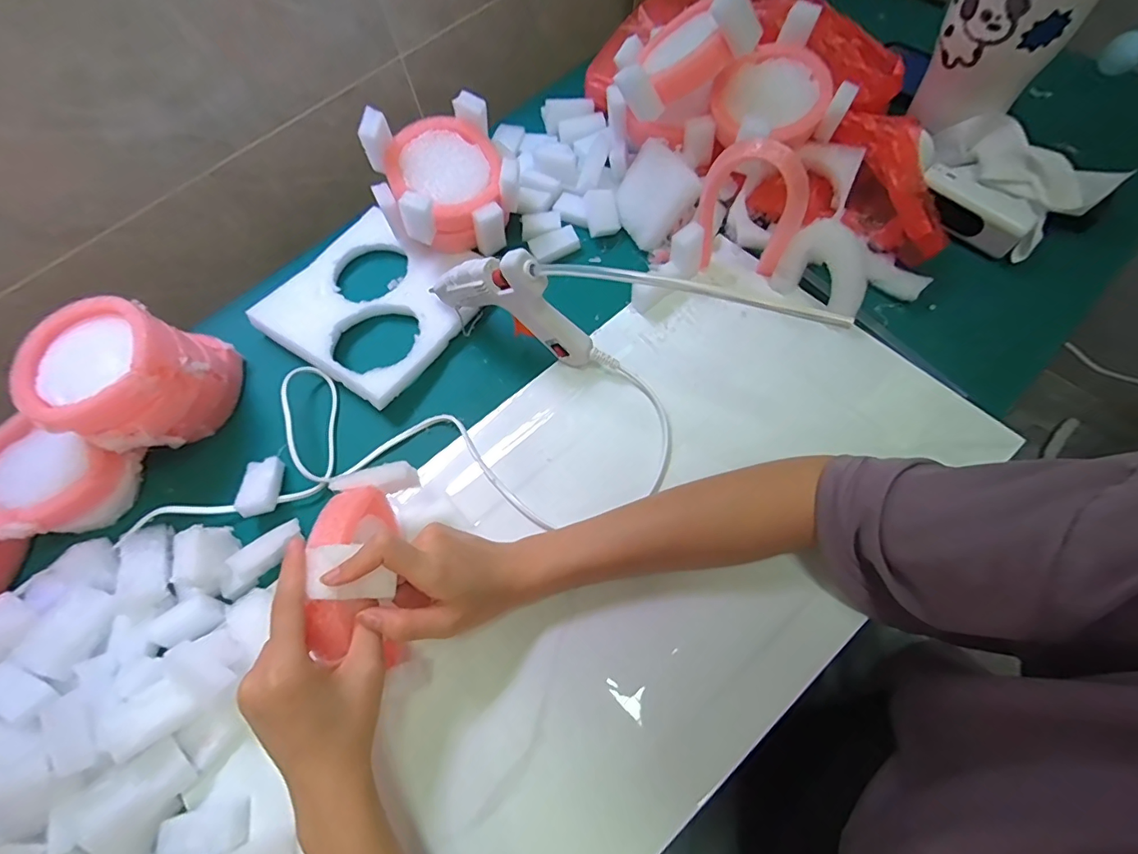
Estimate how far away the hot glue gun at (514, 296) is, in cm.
41.2
